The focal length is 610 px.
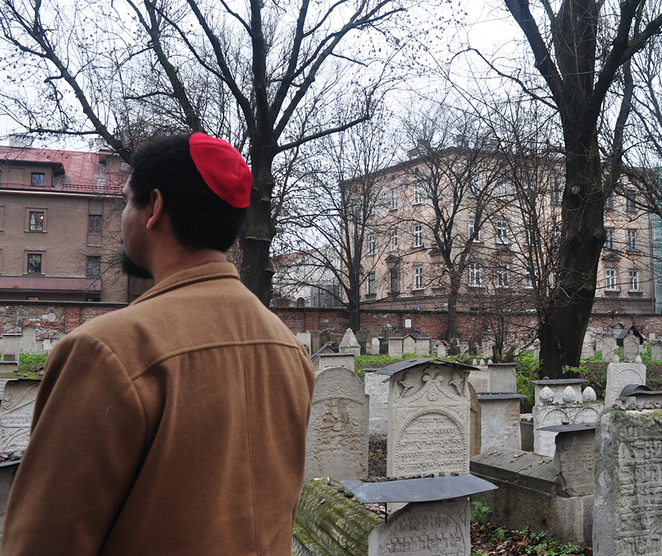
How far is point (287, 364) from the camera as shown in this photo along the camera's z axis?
65.1 inches

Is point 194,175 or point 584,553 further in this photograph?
point 584,553

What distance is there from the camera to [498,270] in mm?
13289

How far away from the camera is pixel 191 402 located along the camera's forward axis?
1.32 metres

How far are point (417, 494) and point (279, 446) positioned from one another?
7.49 feet

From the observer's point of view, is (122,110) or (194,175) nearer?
(194,175)

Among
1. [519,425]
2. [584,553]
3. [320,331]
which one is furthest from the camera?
[320,331]

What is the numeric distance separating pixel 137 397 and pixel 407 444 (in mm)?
5513

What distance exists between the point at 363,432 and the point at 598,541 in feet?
12.1

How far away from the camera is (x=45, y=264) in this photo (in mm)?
38125

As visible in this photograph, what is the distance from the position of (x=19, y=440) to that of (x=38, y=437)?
703 centimetres

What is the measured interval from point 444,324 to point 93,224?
2315 cm

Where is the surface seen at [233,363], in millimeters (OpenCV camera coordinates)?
(-234, 203, 1448)

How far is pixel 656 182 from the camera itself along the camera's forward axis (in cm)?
1433

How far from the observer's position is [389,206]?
30.2 metres

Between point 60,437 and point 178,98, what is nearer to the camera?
point 60,437

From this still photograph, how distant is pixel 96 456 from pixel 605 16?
11497 millimetres

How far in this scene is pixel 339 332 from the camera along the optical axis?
32.3 metres

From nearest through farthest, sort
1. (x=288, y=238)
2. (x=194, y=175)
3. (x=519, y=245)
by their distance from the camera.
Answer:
(x=194, y=175) → (x=519, y=245) → (x=288, y=238)

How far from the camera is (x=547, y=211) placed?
15.1m

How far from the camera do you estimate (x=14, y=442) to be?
7.24 metres

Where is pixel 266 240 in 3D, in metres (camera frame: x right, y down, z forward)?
(-1.23, -0.72, 11.62)

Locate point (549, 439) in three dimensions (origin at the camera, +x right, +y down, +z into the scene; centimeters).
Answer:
(296, 218, 823)
